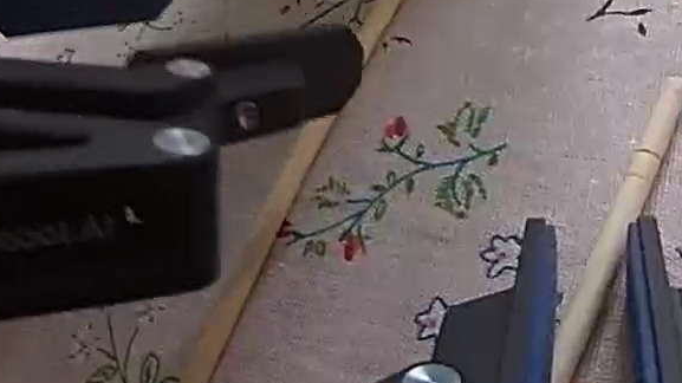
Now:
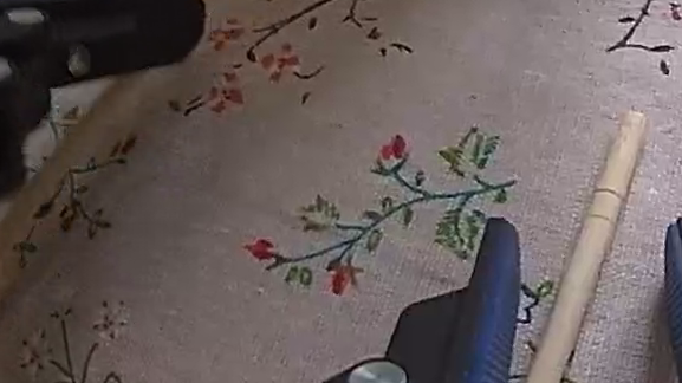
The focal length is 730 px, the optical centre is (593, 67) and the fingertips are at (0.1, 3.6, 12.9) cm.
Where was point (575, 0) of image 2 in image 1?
out of view
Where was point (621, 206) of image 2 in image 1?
[604, 157]
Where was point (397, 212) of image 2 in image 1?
[400, 183]
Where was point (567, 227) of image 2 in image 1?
[556, 183]
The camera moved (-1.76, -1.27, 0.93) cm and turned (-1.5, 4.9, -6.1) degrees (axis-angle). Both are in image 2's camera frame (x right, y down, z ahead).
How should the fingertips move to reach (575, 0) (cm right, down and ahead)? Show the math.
Same point in image 1: out of view, so can't triangulate
Depth by eye ~ 17.1 cm
Right of the camera = (x - centre x) * depth / focal length = (575 - 593) * 17.1 / 730 = -0.4 cm
Down from the camera = (y - centre y) * depth / focal length = (0 - 67) * 17.1 / 730 = -1.6 cm
From the fingertips = (right, down, depth) - fingertips = (-0.4, -1.6, 17.1) - (0.1, 3.6, 12.9) = (-0.5, -5.2, 4.2) cm
Would the fingertips close on that exact spot? no
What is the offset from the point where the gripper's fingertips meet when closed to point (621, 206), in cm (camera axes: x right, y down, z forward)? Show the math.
Same point in image 1: (604, 157)
Lens distortion: small
Without the rotation = (604, 157) rotated by (1.5, -4.9, 6.1) degrees = (533, 135)
Disparity in x = 533 - 621 = -88 px
Pixels from centre = 533 - 593 = -60 px
Depth = (focal length * move right - pixels from centre * move ahead) / disparity = (730 * (-1.76) - (-60) * 0.93) / (-88) = (-1284.8 - (-55.8)) / (-88) = -1229 / (-88) = 14.0 cm
Right of the camera = (x - centre x) * depth / focal length = (621 - 593) * 14.0 / 730 = 0.5 cm
Down from the camera = (y - centre y) * depth / focal length = (206 - 67) * 14.0 / 730 = 2.7 cm
From the fingertips = (right, down, depth) - fingertips = (0.5, 2.7, 14.0) - (0.1, 3.6, 12.9) = (0.4, -0.9, 1.1) cm
Would the fingertips close on that exact spot? maybe
